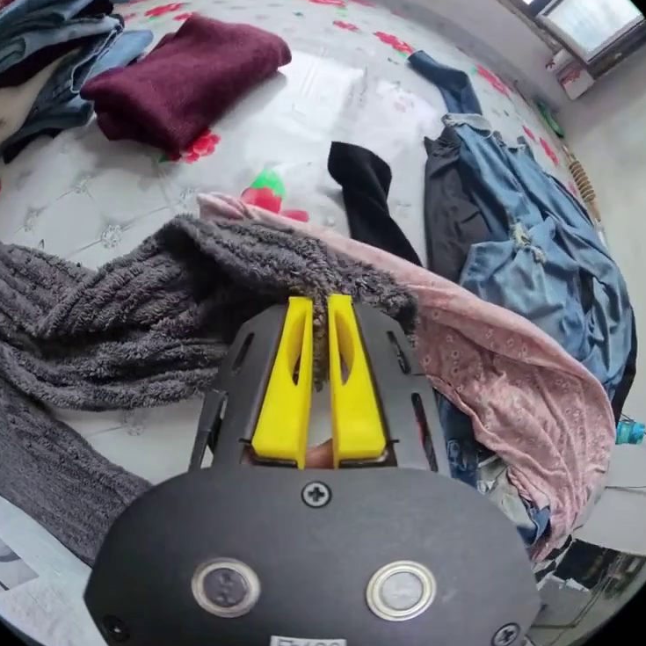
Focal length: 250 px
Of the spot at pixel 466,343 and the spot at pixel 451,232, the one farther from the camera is the spot at pixel 451,232.
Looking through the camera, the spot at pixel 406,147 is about 34.2 cm away.
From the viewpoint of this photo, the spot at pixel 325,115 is 31.0 cm away.
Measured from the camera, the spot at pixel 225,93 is 23.4 cm away.
